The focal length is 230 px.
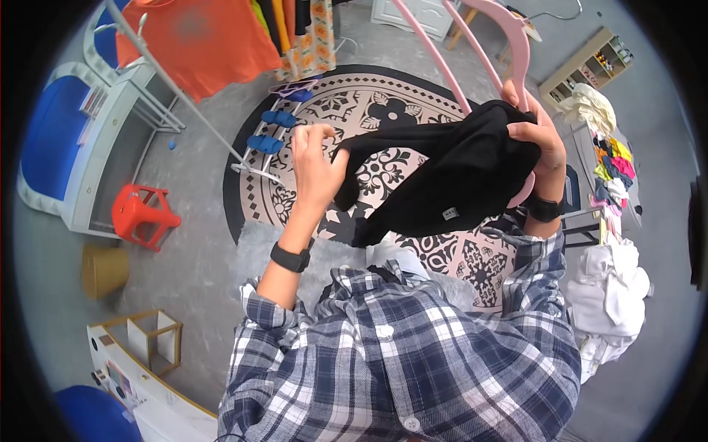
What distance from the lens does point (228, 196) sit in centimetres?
129.5

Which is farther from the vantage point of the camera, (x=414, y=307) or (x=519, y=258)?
(x=519, y=258)

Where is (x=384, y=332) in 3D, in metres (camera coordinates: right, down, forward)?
(0.024, 0.095, 0.203)

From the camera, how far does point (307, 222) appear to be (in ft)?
0.98

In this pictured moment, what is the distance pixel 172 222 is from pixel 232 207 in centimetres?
49.5

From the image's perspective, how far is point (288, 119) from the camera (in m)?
1.18

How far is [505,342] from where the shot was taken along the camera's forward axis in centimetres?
18.0

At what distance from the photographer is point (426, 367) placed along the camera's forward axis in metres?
0.16

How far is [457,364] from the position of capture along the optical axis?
16.0cm

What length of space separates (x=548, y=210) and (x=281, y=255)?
366mm

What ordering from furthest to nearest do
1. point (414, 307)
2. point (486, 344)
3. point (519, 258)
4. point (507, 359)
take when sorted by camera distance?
point (519, 258) → point (414, 307) → point (486, 344) → point (507, 359)

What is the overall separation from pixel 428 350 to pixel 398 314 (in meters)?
0.06

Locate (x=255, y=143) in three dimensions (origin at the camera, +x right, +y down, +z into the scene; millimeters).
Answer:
(-620, -535, 1175)

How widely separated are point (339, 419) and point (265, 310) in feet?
0.62

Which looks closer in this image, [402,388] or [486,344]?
[402,388]

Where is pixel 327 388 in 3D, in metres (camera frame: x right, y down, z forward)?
(-0.028, 0.134, 0.160)

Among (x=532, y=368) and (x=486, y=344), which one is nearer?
(x=532, y=368)

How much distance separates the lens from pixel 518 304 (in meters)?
0.23

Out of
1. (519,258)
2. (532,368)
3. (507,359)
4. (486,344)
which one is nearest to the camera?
(532,368)

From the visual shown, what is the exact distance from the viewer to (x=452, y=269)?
132.4 cm

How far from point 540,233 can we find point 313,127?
1.123ft

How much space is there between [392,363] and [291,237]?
0.682ft

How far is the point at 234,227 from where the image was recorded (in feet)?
4.09
